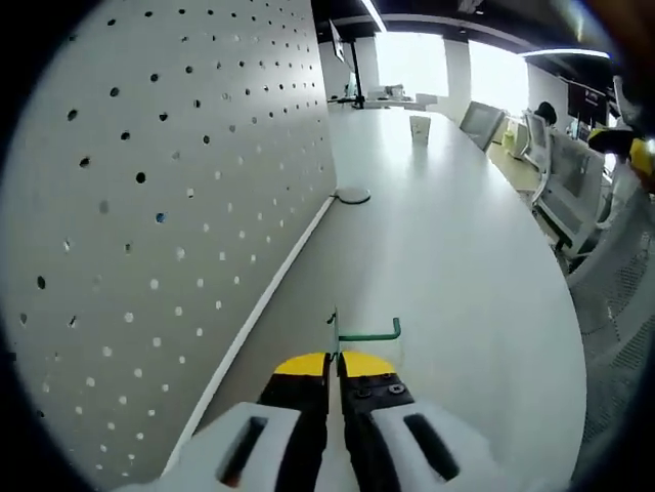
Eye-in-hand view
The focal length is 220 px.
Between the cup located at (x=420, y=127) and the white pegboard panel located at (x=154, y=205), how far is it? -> 0.673 m.
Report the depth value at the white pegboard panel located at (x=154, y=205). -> 0.084 m.
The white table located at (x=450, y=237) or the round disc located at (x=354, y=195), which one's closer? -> The white table.
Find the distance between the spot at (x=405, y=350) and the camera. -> 0.149 m.
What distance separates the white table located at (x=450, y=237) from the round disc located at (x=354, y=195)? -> 0.163 m.
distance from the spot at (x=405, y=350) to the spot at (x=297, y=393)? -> 0.113 m.
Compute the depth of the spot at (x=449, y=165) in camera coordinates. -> 0.409 m.
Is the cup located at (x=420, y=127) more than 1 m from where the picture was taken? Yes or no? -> No.
